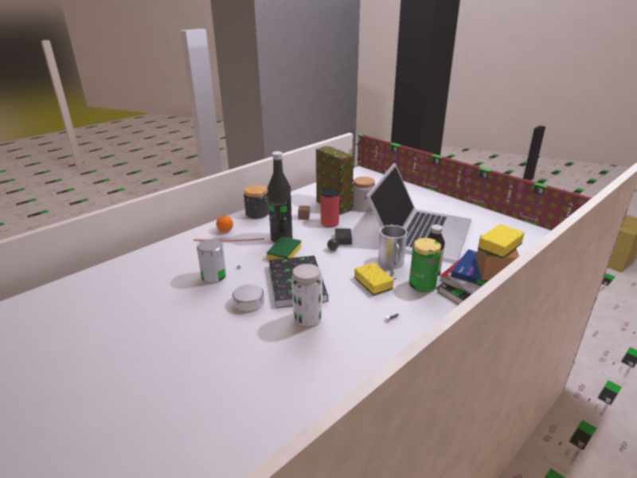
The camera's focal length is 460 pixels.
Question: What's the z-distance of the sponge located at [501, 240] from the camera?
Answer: 1.19 m

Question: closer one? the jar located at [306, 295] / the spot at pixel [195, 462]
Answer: the spot at pixel [195, 462]

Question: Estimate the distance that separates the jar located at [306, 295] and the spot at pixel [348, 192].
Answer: 0.67 m

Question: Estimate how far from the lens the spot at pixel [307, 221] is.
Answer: 1.69 m

